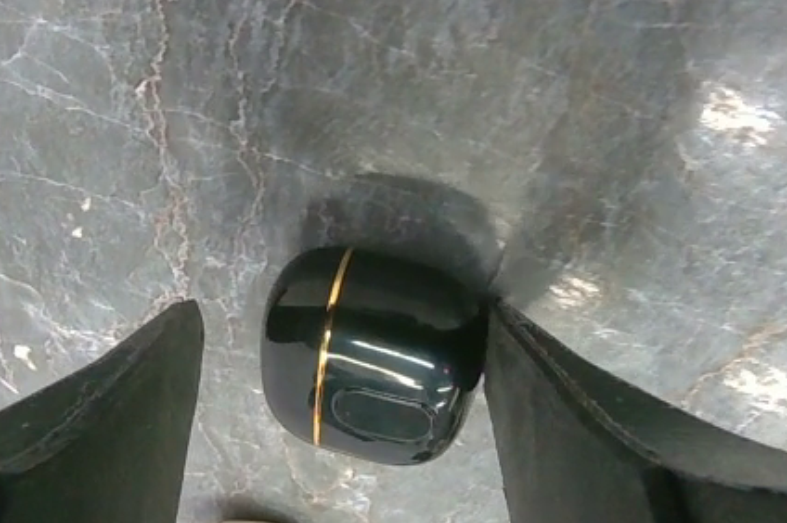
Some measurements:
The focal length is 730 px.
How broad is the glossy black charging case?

0.043 m

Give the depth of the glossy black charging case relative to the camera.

0.134 m

